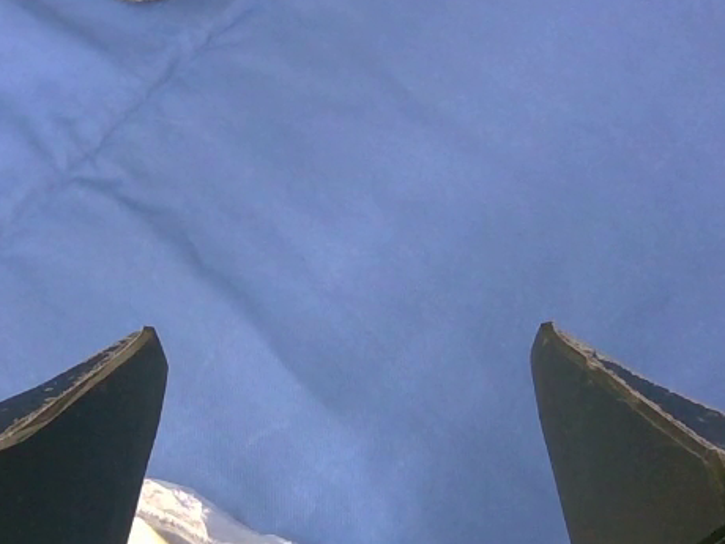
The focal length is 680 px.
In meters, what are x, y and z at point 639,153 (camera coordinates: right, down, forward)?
(0.124, -0.053, 0.307)

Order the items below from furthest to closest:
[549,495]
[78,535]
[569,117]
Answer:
1. [569,117]
2. [549,495]
3. [78,535]

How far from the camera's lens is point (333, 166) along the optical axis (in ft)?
1.046

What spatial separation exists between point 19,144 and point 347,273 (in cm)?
18.1

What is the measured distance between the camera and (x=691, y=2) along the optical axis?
0.327m

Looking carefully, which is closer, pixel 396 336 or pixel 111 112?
pixel 396 336

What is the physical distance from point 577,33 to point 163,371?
26.9 centimetres

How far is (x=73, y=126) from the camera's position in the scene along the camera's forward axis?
33.8cm

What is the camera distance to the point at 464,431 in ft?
0.913

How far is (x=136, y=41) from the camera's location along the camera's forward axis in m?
0.349

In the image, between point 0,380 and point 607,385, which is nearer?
point 607,385

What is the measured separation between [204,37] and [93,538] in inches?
11.46

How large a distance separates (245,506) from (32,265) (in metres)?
0.152

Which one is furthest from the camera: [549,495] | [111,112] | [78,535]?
[111,112]

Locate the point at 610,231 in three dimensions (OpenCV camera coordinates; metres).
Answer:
(0.108, -0.018, 0.297)

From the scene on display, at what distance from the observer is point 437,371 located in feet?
0.940

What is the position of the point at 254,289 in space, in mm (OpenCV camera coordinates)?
(-48, 8, 304)

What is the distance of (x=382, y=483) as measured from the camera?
275mm

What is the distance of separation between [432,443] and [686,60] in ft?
0.696

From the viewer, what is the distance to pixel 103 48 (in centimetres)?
35.0

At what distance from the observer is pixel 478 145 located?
31.5cm

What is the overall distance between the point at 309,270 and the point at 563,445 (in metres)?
0.189

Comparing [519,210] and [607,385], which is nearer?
[607,385]
